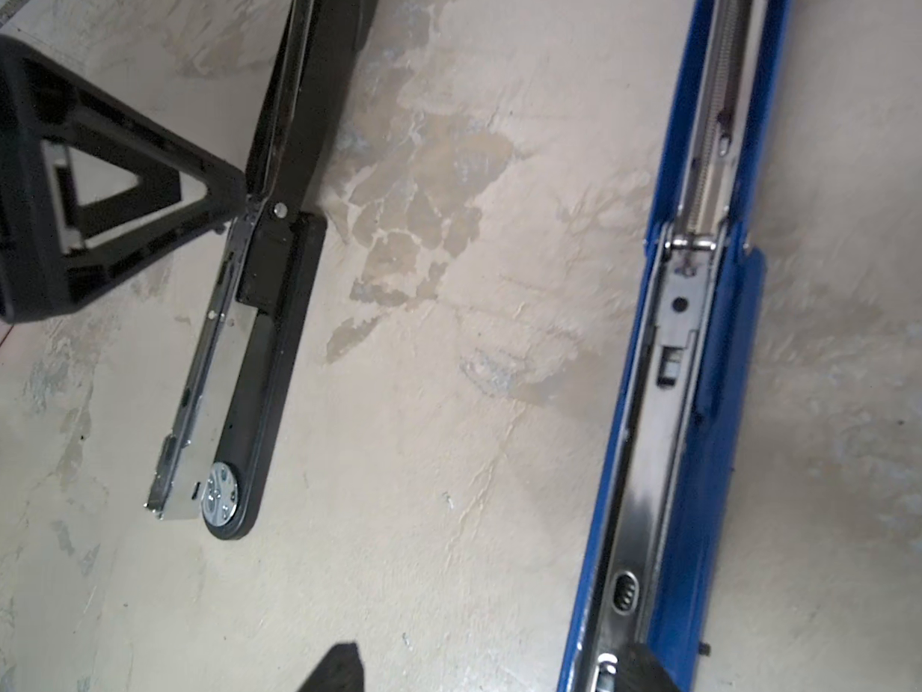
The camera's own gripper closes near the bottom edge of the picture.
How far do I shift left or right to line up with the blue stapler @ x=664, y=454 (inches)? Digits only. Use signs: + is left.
-1.8
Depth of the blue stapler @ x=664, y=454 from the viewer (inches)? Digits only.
5.1
